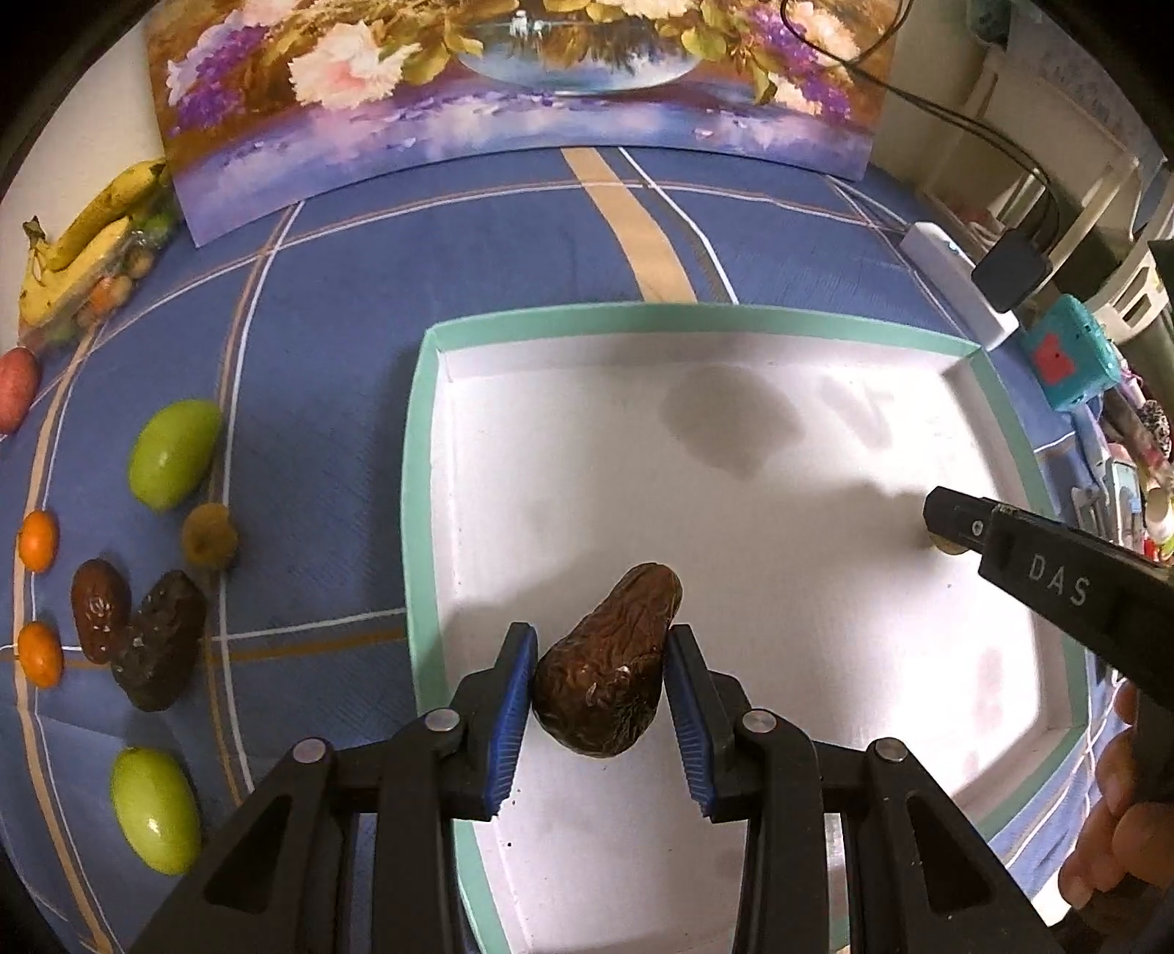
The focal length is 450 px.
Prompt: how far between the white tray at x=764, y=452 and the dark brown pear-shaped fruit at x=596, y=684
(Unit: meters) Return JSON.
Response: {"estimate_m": 0.112}

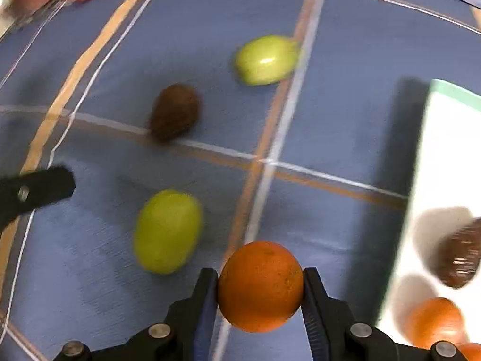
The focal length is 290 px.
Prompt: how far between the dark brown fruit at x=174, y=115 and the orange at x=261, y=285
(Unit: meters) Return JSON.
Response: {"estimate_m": 0.140}

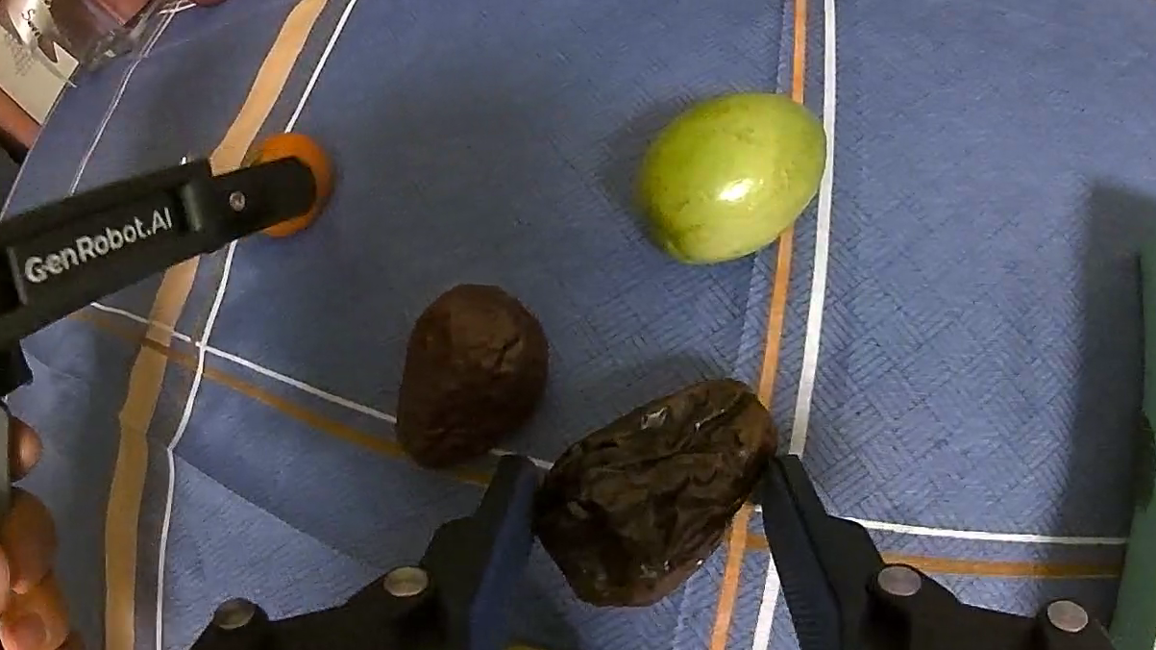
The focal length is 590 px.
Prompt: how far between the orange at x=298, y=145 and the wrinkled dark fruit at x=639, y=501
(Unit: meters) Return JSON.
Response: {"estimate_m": 0.159}

